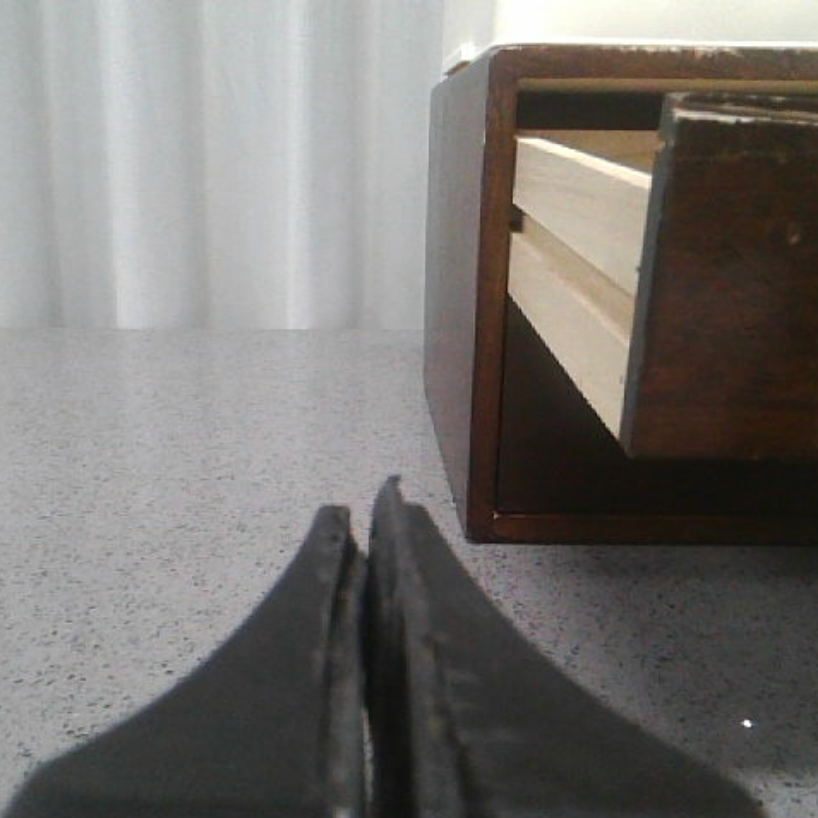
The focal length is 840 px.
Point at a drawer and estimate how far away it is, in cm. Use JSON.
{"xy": [714, 266], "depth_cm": 18.1}
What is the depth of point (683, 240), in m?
0.179
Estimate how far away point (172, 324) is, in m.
0.806
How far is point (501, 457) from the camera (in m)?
0.370
